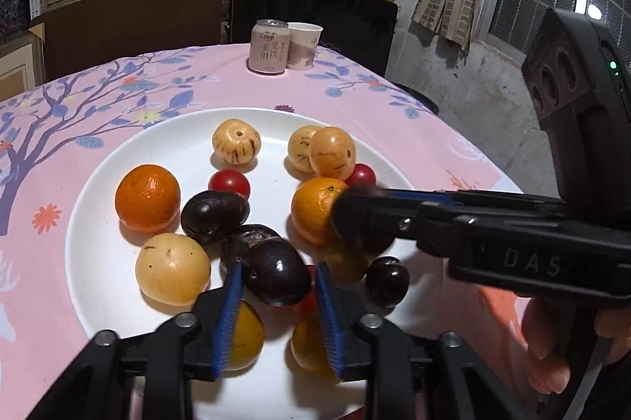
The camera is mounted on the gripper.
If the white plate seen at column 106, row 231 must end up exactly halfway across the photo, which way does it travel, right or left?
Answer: right
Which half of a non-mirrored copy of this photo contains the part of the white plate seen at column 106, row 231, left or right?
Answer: left
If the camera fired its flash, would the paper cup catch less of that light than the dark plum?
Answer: yes
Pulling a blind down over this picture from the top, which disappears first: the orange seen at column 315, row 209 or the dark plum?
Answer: the orange
